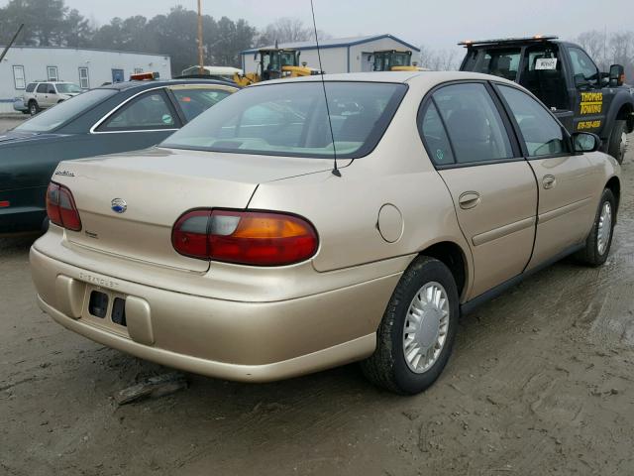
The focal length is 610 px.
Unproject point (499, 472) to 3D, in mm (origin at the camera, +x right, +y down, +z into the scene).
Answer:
(708, 907, 2379)

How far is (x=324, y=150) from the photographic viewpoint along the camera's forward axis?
284 cm

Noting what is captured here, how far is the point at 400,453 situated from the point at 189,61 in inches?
2681

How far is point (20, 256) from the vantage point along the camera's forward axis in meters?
5.48

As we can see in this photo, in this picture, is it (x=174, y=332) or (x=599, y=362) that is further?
(x=599, y=362)

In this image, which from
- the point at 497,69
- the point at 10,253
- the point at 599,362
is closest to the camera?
the point at 599,362

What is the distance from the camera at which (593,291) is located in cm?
442

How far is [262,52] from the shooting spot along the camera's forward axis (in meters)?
28.2

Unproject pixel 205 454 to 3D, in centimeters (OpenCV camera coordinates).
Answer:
(-45, 88, 250)

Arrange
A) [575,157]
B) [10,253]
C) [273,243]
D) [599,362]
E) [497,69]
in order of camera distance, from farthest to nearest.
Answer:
[497,69] → [10,253] → [575,157] → [599,362] → [273,243]

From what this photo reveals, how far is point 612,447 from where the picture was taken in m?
2.53

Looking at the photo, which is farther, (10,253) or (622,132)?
(622,132)

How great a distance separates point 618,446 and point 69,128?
15.8 ft

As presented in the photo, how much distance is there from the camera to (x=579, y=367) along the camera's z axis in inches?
127

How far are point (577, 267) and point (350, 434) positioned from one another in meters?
3.10

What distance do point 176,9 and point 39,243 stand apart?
210ft

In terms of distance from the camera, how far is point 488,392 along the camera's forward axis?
9.80ft

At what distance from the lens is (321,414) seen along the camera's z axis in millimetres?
2799

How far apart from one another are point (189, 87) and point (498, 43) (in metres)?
4.87

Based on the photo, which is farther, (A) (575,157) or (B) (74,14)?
(B) (74,14)

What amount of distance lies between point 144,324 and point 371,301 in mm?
907

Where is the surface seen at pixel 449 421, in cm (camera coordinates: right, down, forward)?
(59, 82, 272)

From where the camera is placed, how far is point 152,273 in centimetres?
242
